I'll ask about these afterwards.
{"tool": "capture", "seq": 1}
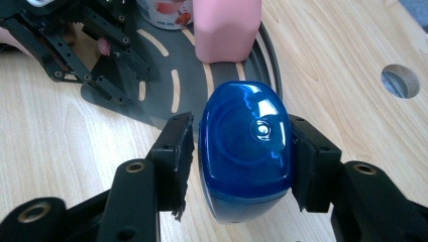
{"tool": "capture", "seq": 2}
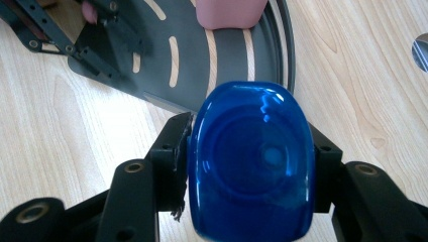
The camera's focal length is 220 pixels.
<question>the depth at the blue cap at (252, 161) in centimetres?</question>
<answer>~6.9 cm</answer>
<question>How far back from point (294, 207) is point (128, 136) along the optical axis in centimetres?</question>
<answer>~14.9 cm</answer>
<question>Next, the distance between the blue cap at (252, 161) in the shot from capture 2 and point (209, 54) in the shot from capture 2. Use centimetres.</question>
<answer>~18.3 cm</answer>
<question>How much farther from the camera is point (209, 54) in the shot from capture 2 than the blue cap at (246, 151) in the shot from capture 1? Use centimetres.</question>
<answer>16.2 cm</answer>
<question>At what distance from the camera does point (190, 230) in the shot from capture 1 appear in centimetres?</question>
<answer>~21.3 cm</answer>
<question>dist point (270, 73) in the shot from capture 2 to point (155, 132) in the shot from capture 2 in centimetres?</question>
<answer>~13.2 cm</answer>
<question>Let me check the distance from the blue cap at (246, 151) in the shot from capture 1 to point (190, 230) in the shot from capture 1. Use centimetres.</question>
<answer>~17.7 cm</answer>
